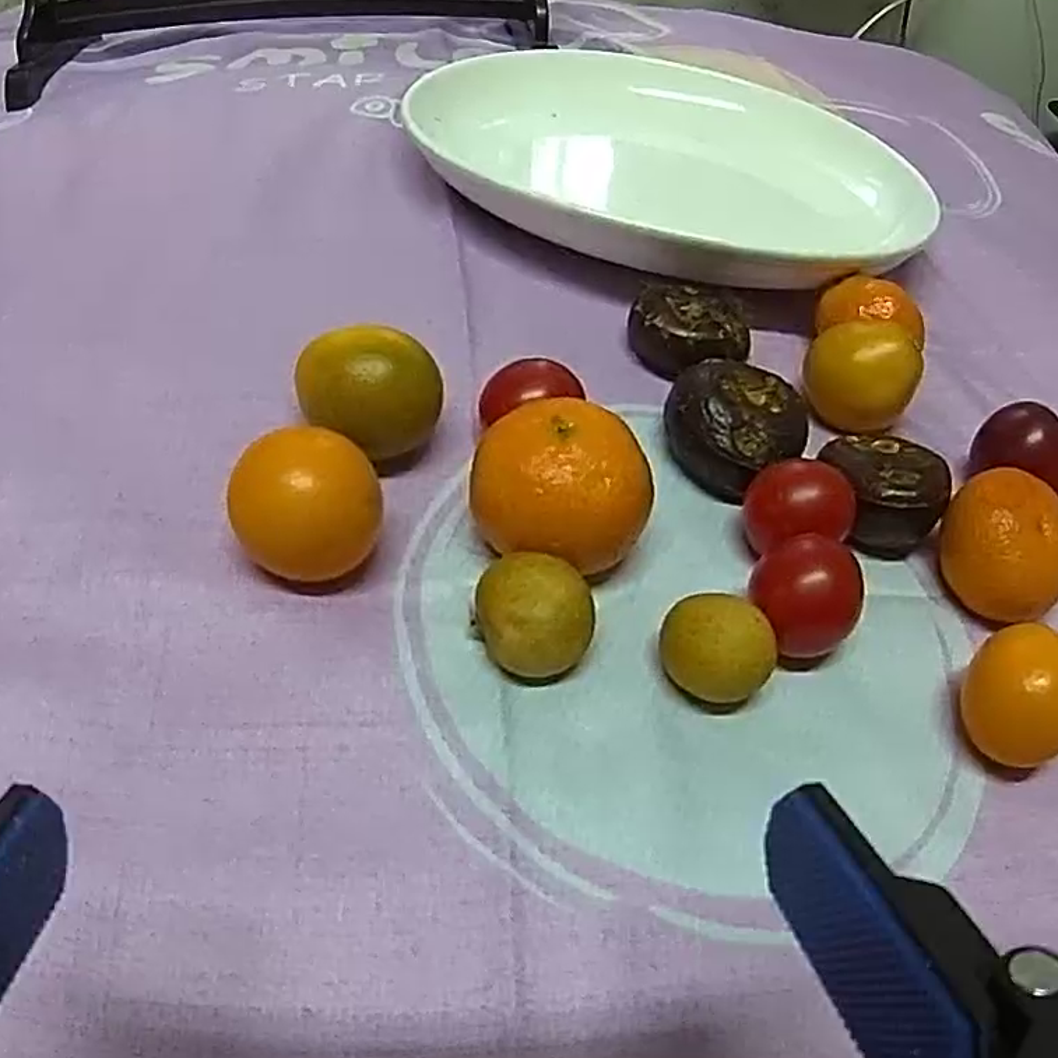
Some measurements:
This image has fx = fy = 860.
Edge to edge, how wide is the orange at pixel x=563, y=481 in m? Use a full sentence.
The orange at pixel x=563, y=481 measures 0.045 metres across.
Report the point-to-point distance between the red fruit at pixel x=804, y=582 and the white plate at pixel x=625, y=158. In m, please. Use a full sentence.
The Euclidean distance from the red fruit at pixel x=804, y=582 to the white plate at pixel x=625, y=158 measures 0.284 metres.
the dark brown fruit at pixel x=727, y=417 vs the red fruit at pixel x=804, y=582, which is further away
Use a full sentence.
Of the dark brown fruit at pixel x=727, y=417 and the red fruit at pixel x=804, y=582, the camera is farther from the dark brown fruit.
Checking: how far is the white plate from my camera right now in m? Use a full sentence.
The distance from the camera to the white plate is 0.389 metres.
